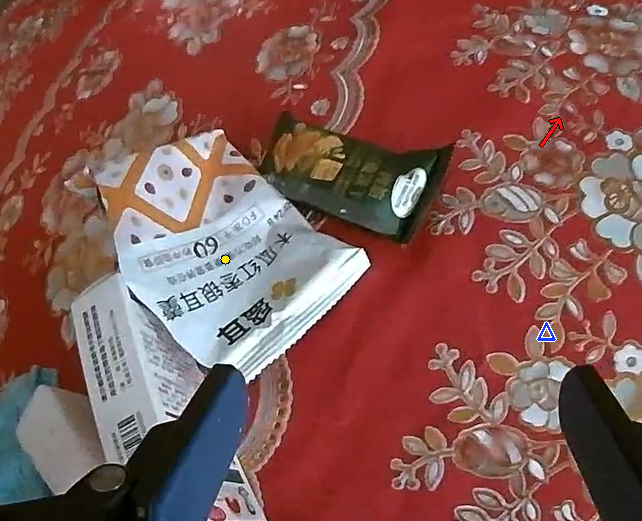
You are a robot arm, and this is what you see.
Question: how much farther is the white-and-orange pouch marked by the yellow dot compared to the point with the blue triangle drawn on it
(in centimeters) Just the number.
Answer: 3.8

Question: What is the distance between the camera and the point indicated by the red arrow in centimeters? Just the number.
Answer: 21.7

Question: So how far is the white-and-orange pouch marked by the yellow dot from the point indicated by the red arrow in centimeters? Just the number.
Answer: 16.5

